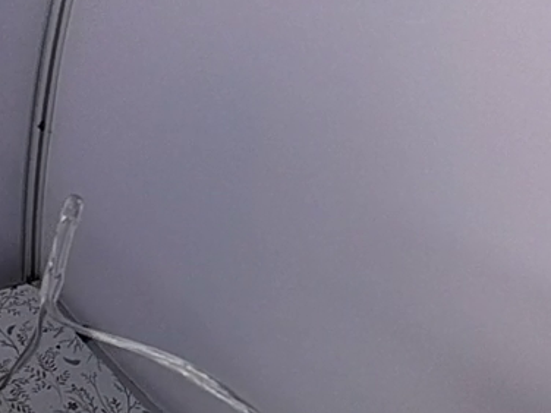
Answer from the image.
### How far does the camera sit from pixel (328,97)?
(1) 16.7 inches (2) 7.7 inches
(1)

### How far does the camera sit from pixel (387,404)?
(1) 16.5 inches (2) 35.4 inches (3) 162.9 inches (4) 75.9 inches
(1)

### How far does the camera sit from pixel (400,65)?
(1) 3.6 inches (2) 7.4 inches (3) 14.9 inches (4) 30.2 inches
(3)

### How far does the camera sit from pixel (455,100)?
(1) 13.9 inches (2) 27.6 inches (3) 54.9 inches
(1)

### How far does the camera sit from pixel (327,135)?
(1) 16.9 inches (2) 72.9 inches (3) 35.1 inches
(1)

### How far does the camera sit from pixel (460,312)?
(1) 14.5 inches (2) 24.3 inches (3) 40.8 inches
(1)

